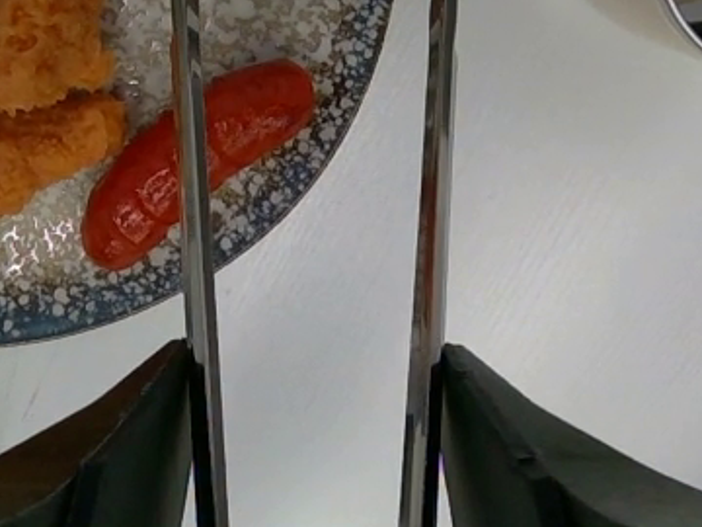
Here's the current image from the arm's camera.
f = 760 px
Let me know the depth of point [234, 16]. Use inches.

about 9.6 inches

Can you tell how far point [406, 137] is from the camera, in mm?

about 281 millimetres

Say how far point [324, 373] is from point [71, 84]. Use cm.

about 15.6 centimetres

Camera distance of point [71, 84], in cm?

about 22.5 centimetres

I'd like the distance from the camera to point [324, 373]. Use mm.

about 320 millimetres

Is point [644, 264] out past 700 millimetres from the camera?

no

